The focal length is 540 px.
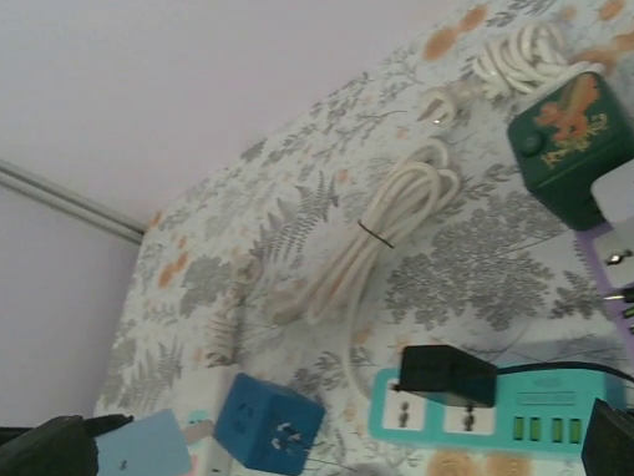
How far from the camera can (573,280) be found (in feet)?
1.081

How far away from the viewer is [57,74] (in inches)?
26.24

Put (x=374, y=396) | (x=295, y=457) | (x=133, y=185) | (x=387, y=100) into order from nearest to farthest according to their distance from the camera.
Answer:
(x=374, y=396) → (x=295, y=457) → (x=387, y=100) → (x=133, y=185)

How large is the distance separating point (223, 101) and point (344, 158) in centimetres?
20.3

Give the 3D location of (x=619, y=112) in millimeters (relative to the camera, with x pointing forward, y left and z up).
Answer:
(253, -147, 61)

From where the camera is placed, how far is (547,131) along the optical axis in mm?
282

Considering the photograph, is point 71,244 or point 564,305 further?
point 71,244

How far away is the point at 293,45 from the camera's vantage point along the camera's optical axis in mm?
598

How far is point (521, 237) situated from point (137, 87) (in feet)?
1.673

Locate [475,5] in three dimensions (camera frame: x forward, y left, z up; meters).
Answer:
(0.520, -0.155, 0.226)

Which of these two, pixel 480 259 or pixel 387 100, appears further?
pixel 387 100

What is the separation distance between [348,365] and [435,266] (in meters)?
0.106

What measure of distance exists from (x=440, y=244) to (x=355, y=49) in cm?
27.8

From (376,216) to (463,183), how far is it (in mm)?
76

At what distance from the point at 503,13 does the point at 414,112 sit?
11.8 cm

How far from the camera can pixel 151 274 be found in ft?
2.734

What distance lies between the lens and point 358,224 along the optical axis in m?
0.450

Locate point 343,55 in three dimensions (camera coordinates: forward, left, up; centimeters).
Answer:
(60.3, -3.0, 20.4)

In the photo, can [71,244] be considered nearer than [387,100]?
No

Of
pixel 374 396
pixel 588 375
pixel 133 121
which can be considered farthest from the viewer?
pixel 133 121

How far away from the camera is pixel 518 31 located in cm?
39.4

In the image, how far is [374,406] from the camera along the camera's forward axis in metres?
0.366

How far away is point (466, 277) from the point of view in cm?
39.2
